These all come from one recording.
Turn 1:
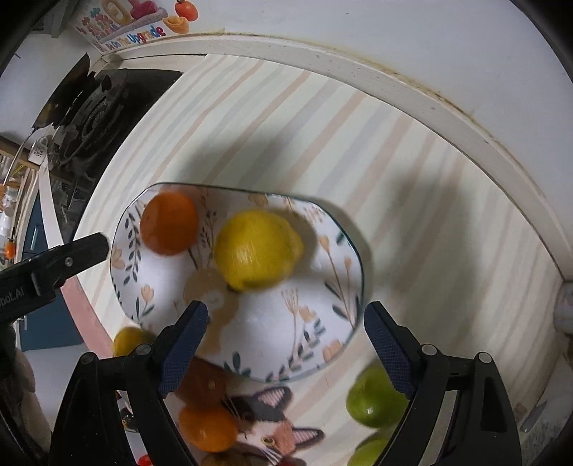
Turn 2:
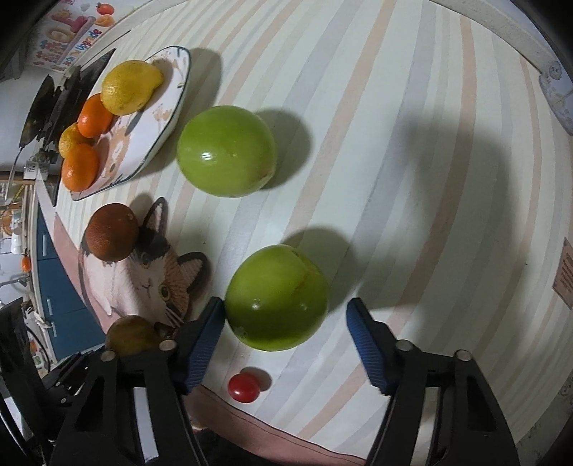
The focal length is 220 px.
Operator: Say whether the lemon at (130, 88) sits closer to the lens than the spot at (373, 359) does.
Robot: nope
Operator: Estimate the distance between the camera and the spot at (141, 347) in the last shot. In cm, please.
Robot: 15.1
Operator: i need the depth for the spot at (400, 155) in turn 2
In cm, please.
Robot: 11.8
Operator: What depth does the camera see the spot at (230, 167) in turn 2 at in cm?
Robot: 10.3
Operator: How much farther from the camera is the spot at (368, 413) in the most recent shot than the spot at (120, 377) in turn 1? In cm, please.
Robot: 7.7
